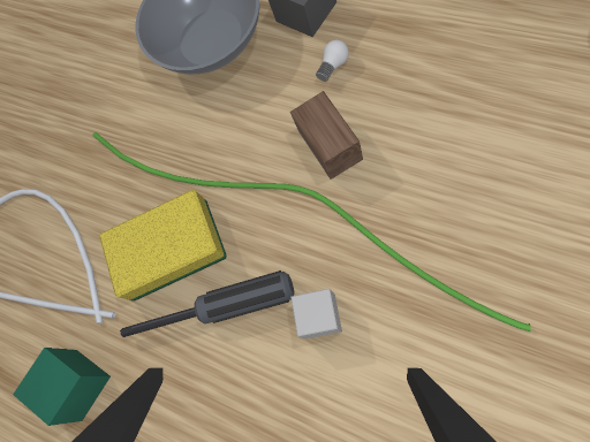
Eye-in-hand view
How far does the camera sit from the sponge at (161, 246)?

Looks like 38.9 centimetres.

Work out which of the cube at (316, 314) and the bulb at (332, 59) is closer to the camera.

The cube is nearer.

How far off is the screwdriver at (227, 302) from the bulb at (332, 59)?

It comes to 21.7 centimetres.

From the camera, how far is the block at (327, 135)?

The depth is 37.6 centimetres.

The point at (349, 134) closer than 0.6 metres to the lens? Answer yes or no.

Yes.

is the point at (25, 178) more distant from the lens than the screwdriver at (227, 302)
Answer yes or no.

Yes.

